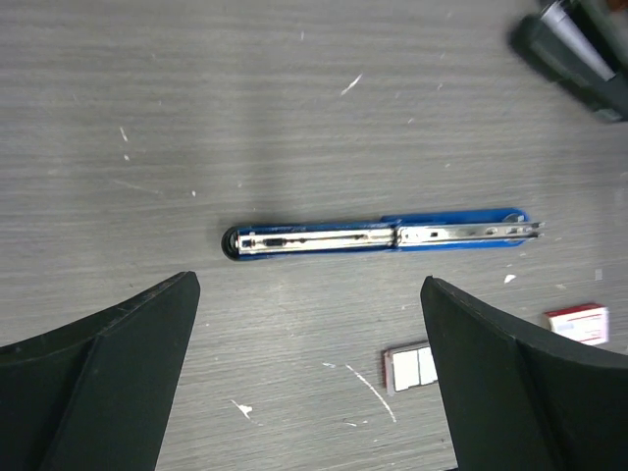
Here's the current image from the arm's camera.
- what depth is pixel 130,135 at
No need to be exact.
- 29 centimetres
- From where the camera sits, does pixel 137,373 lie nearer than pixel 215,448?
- yes
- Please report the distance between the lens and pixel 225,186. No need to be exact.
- 31 centimetres
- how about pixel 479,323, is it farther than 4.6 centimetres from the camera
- yes
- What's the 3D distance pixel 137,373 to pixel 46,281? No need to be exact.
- 24 centimetres
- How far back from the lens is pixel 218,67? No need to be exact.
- 30 centimetres
